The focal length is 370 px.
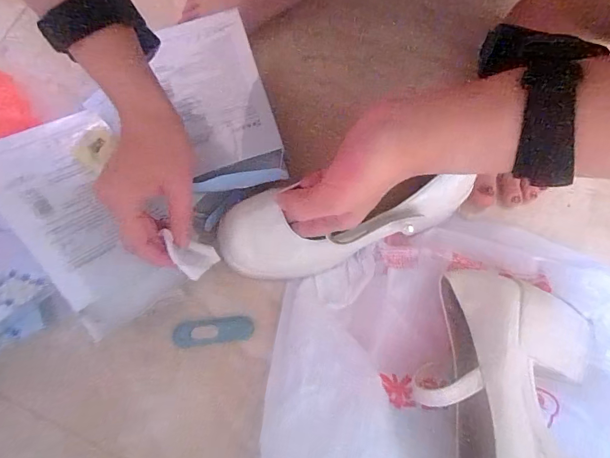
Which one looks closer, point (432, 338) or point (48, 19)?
point (48, 19)

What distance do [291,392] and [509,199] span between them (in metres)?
0.29

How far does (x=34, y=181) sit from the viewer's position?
34.7 centimetres

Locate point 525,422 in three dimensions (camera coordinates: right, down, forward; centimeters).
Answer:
(16.3, 14.3, 27.7)

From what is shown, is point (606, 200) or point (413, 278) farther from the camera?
point (606, 200)

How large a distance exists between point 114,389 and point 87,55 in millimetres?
303

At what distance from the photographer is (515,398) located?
0.28 meters

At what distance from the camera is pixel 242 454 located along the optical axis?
1.173ft

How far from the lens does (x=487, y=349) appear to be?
29.4cm

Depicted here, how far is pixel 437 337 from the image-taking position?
0.35 meters

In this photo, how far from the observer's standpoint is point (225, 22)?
0.41 meters

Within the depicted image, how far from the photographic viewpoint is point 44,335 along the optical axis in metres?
0.36

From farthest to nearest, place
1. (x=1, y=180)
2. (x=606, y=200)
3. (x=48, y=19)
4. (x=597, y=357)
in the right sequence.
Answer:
(x=606, y=200)
(x=1, y=180)
(x=597, y=357)
(x=48, y=19)

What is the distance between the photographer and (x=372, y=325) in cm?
34.3

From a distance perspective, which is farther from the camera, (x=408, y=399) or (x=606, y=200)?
(x=606, y=200)

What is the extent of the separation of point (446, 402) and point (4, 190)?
0.42 meters

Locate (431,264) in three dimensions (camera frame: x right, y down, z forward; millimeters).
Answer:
(122, 34, 360)

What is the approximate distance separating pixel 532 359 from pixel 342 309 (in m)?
0.16

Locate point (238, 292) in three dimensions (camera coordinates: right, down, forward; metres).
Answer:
(-0.069, 0.066, 0.387)

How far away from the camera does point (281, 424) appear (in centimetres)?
30.1

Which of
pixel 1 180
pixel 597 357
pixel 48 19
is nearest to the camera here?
pixel 48 19

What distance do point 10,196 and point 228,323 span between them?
0.753ft

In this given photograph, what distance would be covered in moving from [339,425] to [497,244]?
9.01 inches
